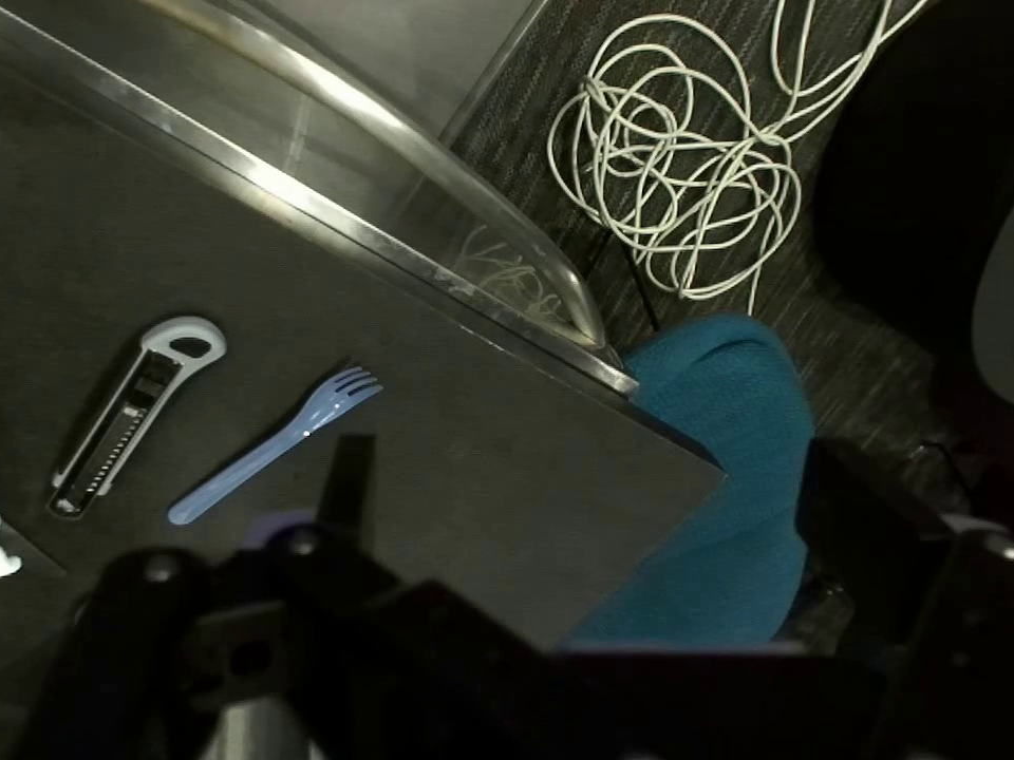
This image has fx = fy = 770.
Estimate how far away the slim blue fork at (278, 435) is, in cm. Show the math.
Real size ≈ 16.0 cm
Endpoints: (168, 513), (369, 373)
Apparent size = √((369 − 168)² + (513 − 373)²) = 245 px
Distance = focal length × real size ÷ apparent size = 770 × 16.0 ÷ 245 = 50.3 cm
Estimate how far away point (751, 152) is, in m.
1.408
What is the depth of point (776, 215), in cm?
148.9
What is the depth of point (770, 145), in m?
1.410
